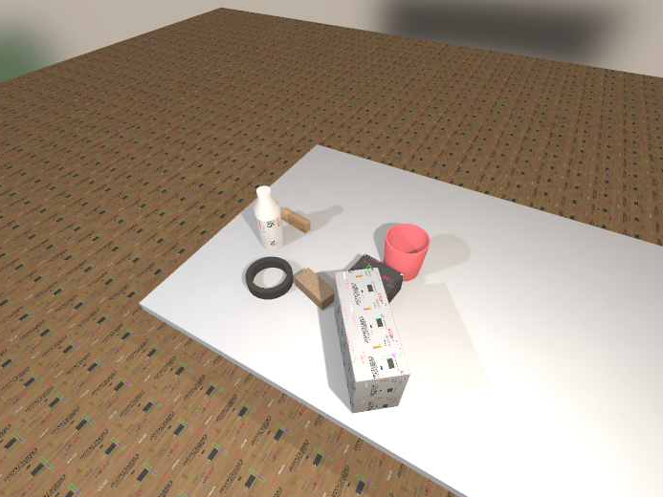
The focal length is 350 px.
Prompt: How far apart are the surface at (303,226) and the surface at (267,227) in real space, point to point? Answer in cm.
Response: 10.6 cm

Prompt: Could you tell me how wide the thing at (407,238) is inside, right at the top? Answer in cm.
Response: 8.6 cm

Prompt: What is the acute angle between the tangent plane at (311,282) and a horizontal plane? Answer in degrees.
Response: 0 degrees

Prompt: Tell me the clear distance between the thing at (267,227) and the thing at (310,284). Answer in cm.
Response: 11.4 cm

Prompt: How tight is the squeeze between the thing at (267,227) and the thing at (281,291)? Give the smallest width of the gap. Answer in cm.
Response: 4.2 cm

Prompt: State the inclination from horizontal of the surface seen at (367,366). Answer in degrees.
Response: 0 degrees

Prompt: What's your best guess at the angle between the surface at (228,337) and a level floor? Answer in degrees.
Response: 0 degrees

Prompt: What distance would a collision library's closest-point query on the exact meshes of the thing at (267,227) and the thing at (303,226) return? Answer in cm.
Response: 4.1 cm

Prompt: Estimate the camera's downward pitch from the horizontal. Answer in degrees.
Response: 47 degrees

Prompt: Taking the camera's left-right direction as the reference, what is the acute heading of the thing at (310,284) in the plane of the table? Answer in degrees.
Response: 48 degrees

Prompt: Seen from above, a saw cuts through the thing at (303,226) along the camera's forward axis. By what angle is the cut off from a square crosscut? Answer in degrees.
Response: 39 degrees

